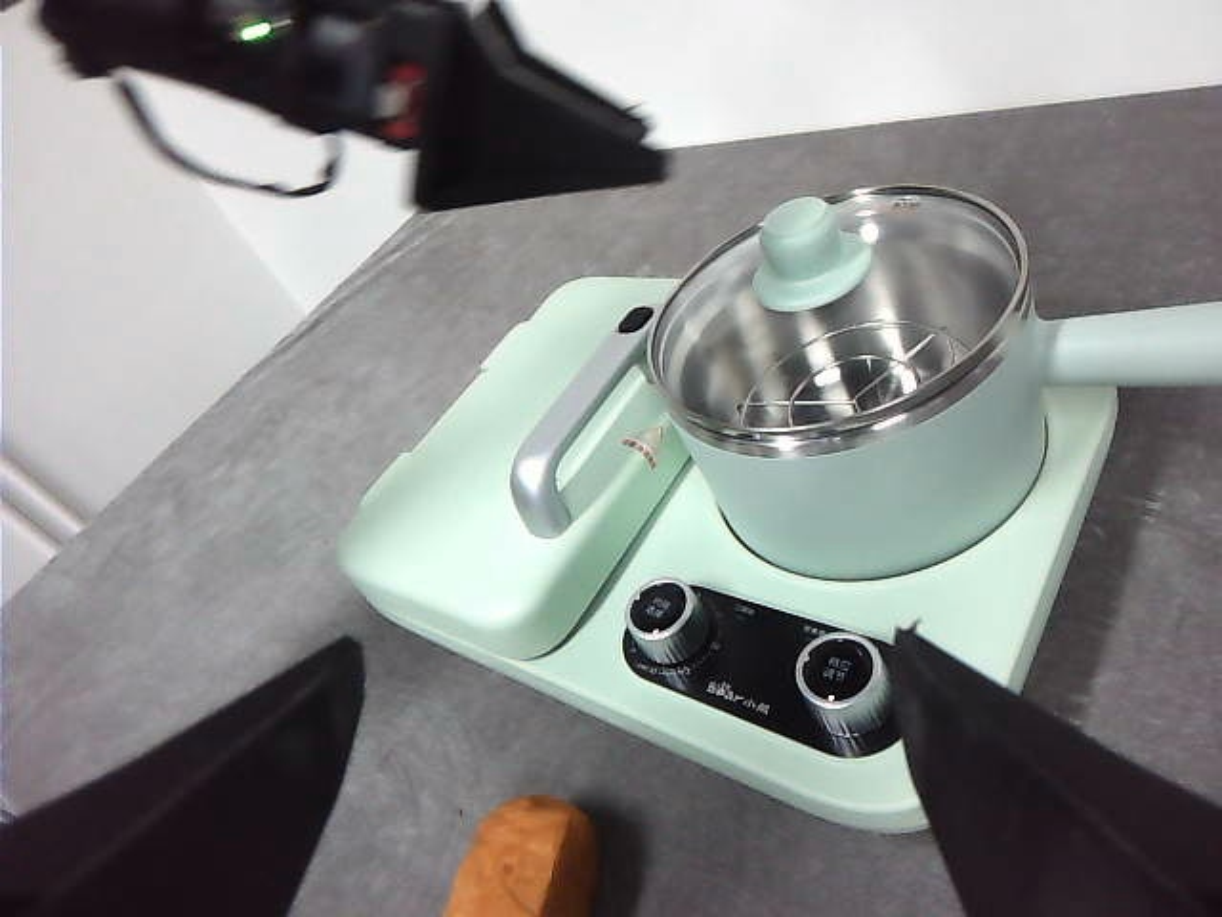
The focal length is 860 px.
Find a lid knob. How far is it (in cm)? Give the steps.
Location: (816, 262)
Endpoints: (761, 301), (836, 225)
Apparent size = sqrt((836 - 761)^2 + (301 - 225)^2) = 107 px
Real size: about 4.1 cm
Depth = focal length * real size / apparent size = 860 * 4.1 / 107 = 33.0 cm
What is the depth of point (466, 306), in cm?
83.9
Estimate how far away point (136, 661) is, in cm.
64.5
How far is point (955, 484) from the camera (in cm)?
33.5
